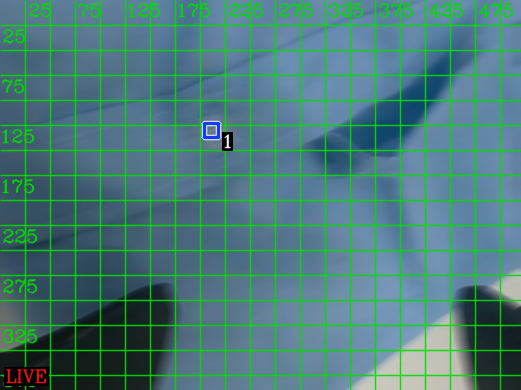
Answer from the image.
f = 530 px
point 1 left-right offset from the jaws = left by 0.027m
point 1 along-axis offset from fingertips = 0.032m
